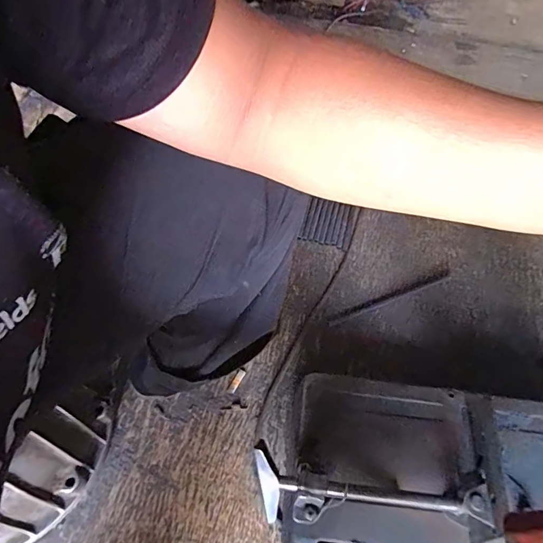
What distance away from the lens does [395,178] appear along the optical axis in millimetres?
238

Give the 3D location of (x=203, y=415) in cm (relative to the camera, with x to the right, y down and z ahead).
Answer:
(-10.7, 22.5, 64.0)

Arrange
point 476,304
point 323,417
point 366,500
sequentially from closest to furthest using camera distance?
point 366,500, point 323,417, point 476,304

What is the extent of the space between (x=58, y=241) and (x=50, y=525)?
1.663 ft

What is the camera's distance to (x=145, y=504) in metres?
0.57

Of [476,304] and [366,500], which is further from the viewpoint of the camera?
[476,304]

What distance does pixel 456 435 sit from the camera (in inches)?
22.20

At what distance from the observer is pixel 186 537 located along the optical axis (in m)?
0.55

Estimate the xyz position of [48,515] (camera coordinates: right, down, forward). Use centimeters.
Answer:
(-29.2, 31.9, 53.6)

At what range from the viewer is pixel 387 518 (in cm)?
50.5

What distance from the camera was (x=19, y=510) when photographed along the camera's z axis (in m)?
0.49

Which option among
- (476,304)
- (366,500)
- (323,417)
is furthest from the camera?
(476,304)

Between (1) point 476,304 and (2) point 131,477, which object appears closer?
(2) point 131,477

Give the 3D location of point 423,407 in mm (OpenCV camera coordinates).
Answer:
(223, 199, 592)

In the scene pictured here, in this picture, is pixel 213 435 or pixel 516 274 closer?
pixel 213 435

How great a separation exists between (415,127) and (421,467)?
48.3cm

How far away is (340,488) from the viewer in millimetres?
499

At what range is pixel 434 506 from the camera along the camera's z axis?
485 millimetres

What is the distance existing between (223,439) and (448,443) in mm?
324

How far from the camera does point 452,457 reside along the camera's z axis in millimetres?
545

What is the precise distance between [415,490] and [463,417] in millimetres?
131

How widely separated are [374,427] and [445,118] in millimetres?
476

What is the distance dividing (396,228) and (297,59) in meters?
0.69
